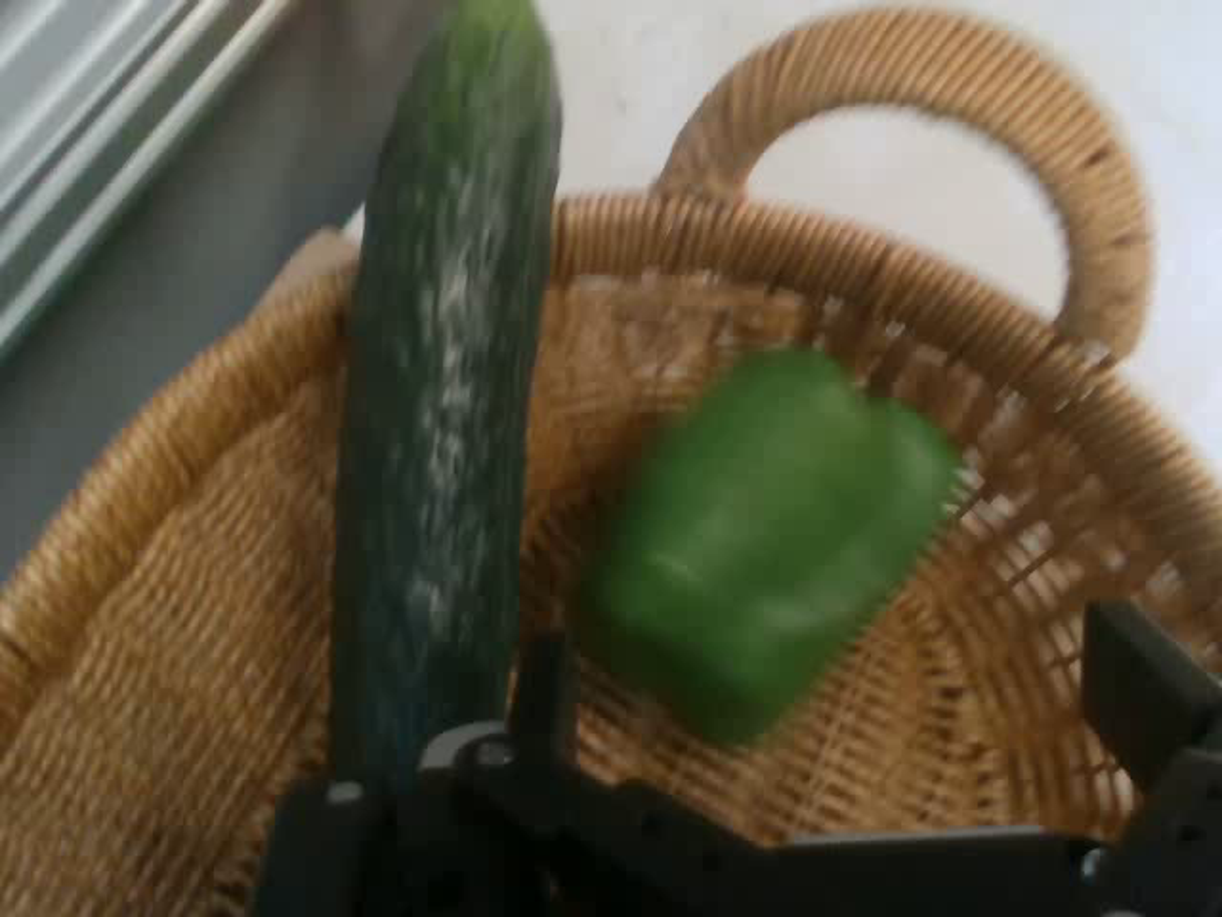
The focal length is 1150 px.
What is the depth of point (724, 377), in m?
0.283
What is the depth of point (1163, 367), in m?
0.327
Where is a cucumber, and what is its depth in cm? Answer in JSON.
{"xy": [443, 383], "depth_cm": 22.0}
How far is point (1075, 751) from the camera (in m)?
0.278
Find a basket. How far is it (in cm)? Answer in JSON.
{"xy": [155, 633], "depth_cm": 26.2}
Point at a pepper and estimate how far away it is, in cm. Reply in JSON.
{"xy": [764, 537], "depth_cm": 25.7}
